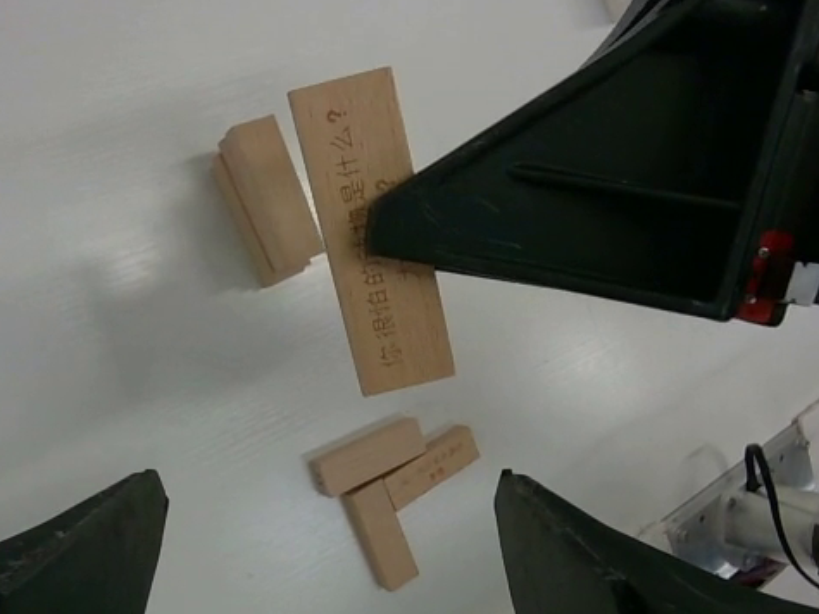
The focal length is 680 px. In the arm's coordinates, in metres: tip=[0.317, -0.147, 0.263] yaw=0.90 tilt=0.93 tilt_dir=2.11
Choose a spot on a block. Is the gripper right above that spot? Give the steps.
Block: at (347, 119)
Going straight down, the gripper lands at: (144, 427)
Offset right in the picture ≈ 0.010 m
Offset up in the picture ≈ 0.084 m
Picture right, in the arm's axes = (cos(yaw), sin(yaw)) = (cos(0.90), sin(0.90)) = (0.622, 0.783)
Picture up, in the arm's axes = (-sin(yaw), cos(yaw)) = (-0.783, 0.622)
Move = offset right * picture right + offset up * picture up = 0.010 * (0.622, 0.783) + 0.084 * (-0.783, 0.622) = (-0.060, 0.060) m
Goal = tip + move = (0.317, -0.147) + (-0.060, 0.060) = (0.257, -0.087) m
Distance to move = sqrt((-0.060)^2 + 0.060^2) = 0.085 m
Lined up (within 0.02 m)? 0.085 >= 0.02, so no
